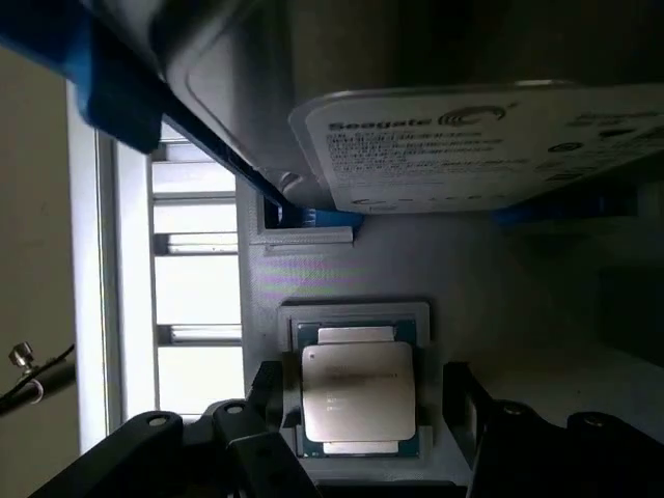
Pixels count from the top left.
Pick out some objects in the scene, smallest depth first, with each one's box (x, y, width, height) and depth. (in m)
- blue plastic bracket: [0, 0, 363, 227], 0.040 m
- silver computer processor: [302, 341, 114, 102], 0.149 m

